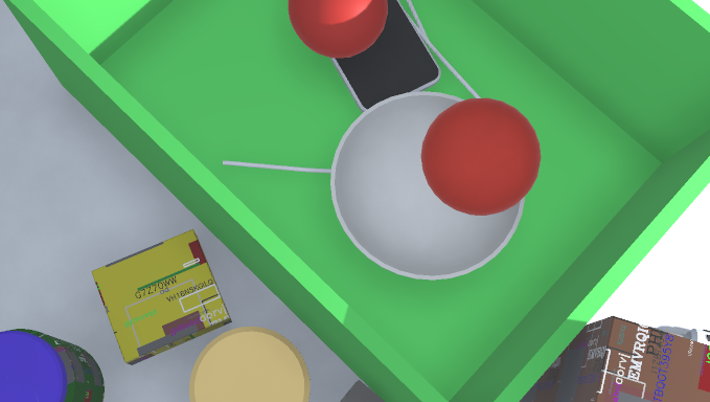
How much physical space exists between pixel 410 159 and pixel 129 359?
259 mm

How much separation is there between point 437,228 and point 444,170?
99 millimetres

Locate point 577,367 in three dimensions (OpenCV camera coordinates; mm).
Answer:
(126, 94, 497)

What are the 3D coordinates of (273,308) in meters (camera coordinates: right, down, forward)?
(-0.062, 0.081, 0.654)

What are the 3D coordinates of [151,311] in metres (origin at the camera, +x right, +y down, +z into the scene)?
(-0.147, 0.080, 0.619)

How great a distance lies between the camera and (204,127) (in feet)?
2.24

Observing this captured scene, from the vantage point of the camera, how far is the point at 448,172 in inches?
22.67

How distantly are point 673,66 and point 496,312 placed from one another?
0.715 feet

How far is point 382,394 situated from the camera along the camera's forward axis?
0.61 metres

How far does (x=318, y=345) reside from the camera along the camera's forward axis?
649 millimetres

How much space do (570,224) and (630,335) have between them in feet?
0.75

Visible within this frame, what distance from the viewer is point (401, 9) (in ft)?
2.32

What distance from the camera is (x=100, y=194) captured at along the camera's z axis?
667mm

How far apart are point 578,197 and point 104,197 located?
0.37m

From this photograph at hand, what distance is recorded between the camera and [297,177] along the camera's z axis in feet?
2.22

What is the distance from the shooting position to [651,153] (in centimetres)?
70.0

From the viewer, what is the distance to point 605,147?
0.70 metres
